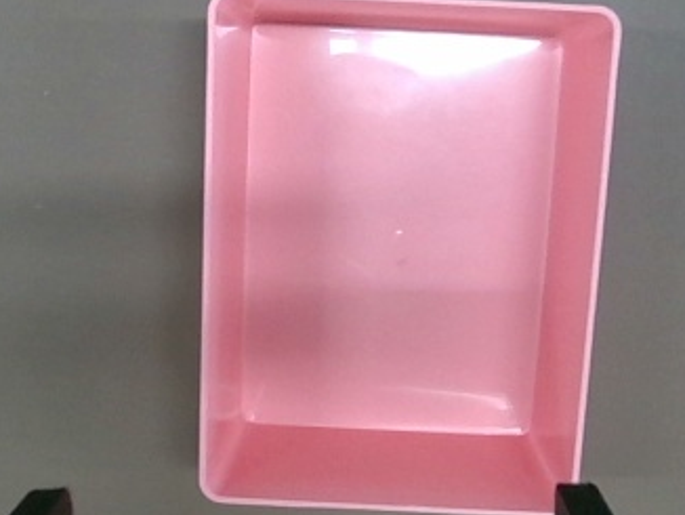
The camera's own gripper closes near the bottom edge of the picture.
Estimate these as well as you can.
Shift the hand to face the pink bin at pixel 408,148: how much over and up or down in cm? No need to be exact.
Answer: right: 4 / up: 5
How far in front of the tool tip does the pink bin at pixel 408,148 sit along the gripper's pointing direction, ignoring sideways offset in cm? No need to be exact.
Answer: 43
